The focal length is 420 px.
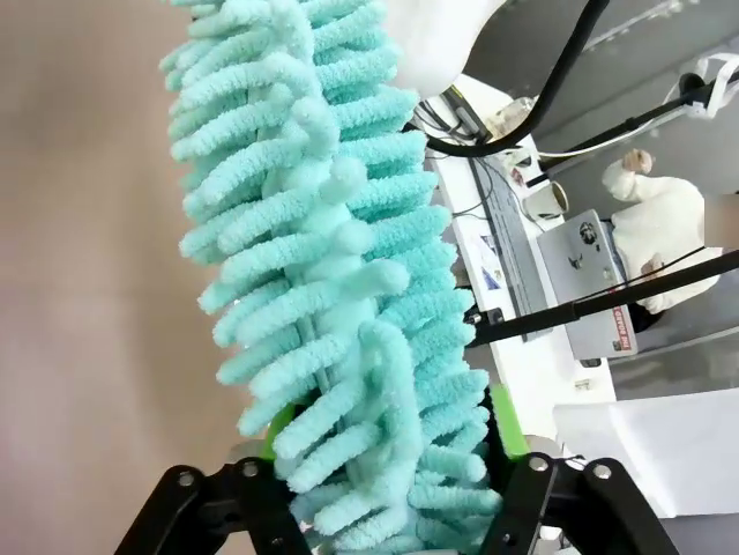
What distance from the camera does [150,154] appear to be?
1.304ft

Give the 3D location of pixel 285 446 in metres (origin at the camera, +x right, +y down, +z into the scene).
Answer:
(-0.021, 0.034, 0.092)

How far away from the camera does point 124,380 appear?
33.1 centimetres

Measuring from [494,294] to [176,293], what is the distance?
1.901 feet

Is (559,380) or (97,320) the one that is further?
(559,380)

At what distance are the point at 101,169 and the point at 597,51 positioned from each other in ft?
9.836

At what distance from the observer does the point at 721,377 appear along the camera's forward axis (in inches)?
76.57

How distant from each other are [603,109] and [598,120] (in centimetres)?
9.2

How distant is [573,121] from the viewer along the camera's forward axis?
250.4 cm

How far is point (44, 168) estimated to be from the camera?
307 mm

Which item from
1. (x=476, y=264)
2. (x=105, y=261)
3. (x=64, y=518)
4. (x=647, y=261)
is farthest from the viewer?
(x=647, y=261)

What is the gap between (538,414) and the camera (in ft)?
2.439

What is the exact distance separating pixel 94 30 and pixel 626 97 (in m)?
2.948

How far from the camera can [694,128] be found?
5.849 ft

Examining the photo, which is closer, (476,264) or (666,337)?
(476,264)

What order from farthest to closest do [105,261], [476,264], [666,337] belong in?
[666,337]
[476,264]
[105,261]

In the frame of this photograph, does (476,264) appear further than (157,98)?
Yes

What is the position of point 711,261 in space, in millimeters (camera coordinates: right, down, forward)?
(331, -37, 320)

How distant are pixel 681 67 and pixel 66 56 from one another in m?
3.068

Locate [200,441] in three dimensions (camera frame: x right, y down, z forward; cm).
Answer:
(-17.4, 13.9, 36.8)

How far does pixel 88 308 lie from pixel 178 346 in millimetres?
98

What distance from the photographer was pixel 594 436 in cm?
63.2

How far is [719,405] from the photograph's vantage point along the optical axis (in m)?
0.476
